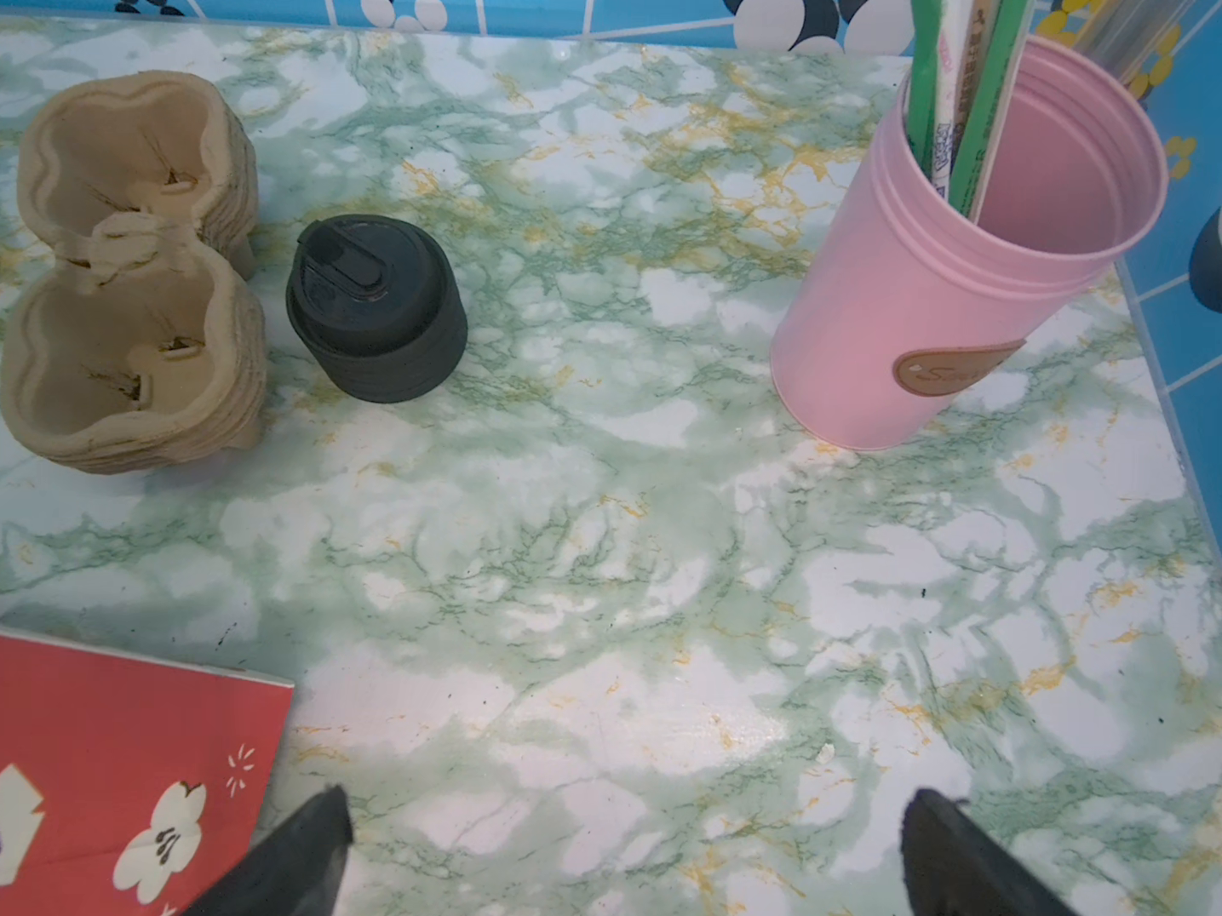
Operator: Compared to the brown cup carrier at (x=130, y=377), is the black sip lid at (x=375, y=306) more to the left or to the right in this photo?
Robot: Right
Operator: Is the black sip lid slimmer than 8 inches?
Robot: Yes
